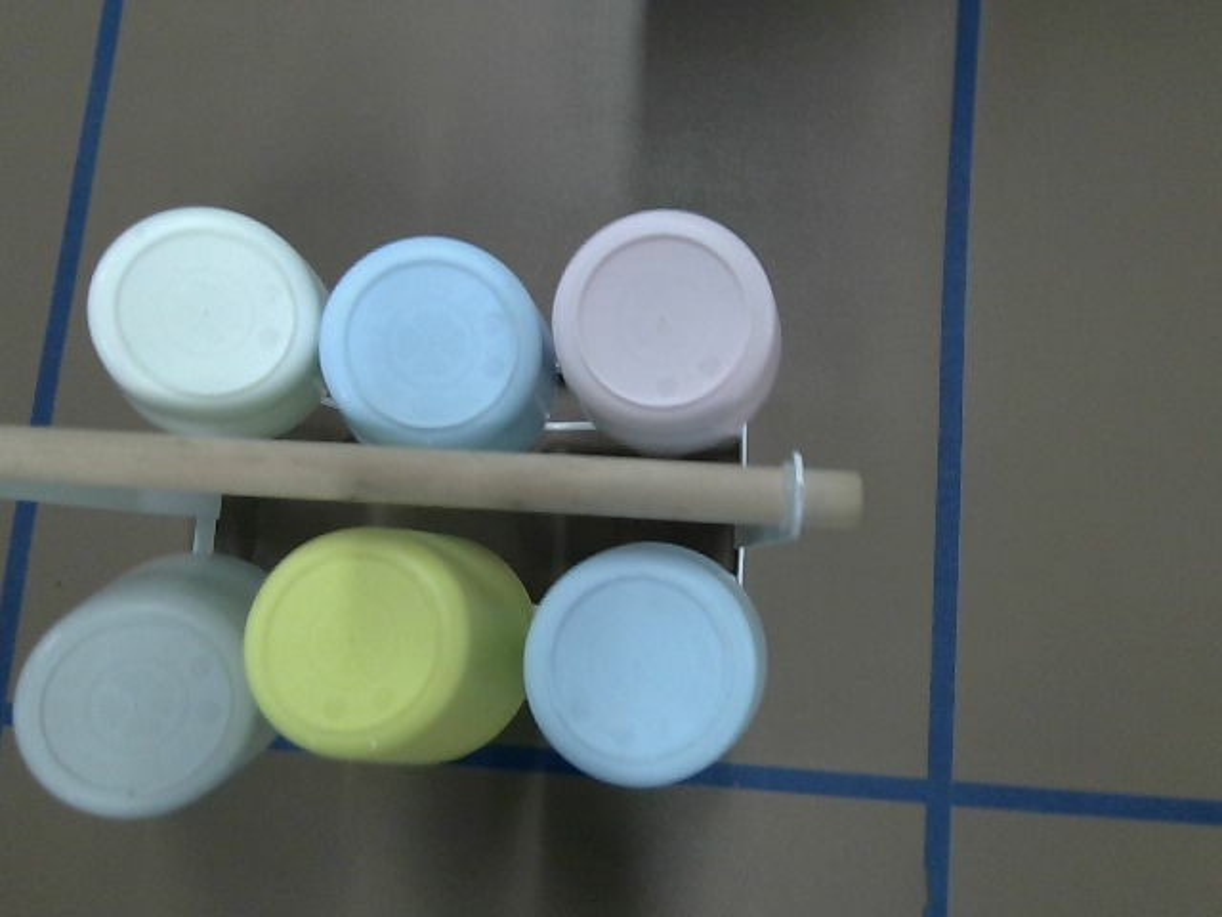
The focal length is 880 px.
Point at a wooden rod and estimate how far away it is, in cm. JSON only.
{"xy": [527, 482], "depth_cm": 20.6}
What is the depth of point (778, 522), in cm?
20.4
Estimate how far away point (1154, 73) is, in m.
0.394
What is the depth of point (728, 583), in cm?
22.5
